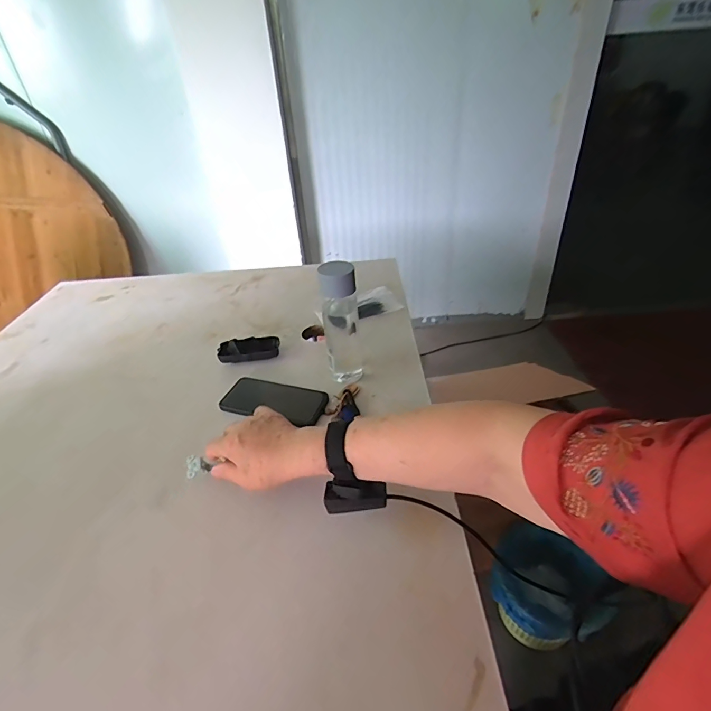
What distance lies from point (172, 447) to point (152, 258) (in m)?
1.645

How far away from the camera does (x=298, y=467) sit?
1.530ft

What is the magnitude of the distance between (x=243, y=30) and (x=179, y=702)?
1754mm

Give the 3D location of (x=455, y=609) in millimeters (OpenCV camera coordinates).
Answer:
(100, 253, 420)

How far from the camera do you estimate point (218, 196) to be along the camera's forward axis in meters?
1.853

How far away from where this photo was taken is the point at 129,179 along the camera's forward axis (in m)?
1.834

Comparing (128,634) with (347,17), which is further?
(347,17)

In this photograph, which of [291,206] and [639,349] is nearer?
[639,349]

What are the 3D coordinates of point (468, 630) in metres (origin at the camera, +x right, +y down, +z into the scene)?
(0.109, 0.265, 0.406)

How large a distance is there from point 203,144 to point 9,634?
1762 millimetres

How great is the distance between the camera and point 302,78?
63.57 inches

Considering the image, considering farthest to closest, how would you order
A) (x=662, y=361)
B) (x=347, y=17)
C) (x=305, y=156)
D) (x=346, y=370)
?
(x=305, y=156) > (x=347, y=17) > (x=662, y=361) > (x=346, y=370)

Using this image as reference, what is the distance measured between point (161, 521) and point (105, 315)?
0.674 m

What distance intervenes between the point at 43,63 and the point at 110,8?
0.349 meters

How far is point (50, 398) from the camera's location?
0.717 meters

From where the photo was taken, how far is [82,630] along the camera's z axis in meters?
0.425

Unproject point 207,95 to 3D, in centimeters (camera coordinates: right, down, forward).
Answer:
(-56.5, -99.0, 160.4)

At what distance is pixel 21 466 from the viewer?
1.946 ft

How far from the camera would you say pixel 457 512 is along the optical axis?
1.640ft

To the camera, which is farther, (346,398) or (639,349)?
(639,349)

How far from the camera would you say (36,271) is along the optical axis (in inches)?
75.36

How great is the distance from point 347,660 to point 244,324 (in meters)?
0.676

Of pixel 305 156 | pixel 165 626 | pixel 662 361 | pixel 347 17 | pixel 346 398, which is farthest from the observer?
pixel 305 156
